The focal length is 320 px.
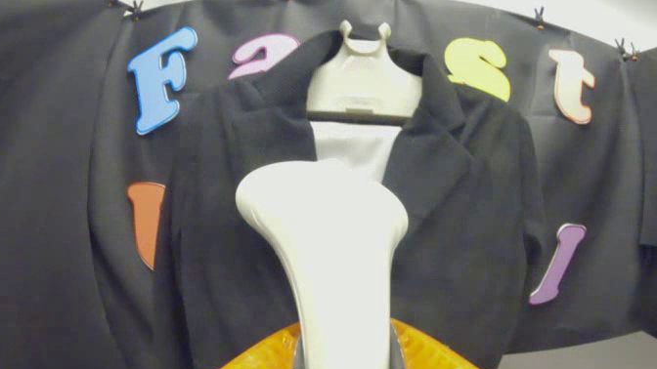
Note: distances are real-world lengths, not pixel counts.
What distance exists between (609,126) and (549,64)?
1.009ft

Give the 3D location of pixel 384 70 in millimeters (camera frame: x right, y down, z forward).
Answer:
(63, -155, 352)

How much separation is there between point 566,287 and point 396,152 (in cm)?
92.5

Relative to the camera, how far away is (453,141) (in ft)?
0.988

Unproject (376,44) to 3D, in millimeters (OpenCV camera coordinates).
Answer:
(55, -197, 352)

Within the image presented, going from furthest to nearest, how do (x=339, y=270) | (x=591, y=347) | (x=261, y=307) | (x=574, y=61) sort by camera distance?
(x=574, y=61)
(x=591, y=347)
(x=261, y=307)
(x=339, y=270)

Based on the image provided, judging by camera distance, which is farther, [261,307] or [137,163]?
[137,163]

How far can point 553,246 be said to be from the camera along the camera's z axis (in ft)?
2.435

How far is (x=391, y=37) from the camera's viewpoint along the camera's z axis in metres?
0.778

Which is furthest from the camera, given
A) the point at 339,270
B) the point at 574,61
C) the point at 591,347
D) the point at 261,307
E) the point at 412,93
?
the point at 574,61

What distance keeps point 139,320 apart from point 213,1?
1.186m

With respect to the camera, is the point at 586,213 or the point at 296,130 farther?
the point at 586,213

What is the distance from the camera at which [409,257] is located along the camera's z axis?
291mm

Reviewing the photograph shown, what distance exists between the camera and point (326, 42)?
348 millimetres

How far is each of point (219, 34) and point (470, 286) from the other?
0.972 m

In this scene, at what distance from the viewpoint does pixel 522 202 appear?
0.303 metres

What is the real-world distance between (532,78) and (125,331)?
1.526m

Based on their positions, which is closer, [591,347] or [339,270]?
[339,270]

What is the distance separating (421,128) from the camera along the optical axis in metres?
0.306

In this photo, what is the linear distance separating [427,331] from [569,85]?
0.903m

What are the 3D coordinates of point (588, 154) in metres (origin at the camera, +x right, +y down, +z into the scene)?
(0.764, -0.121, 0.721)

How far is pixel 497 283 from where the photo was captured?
0.933 ft

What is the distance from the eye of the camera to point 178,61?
0.822 metres
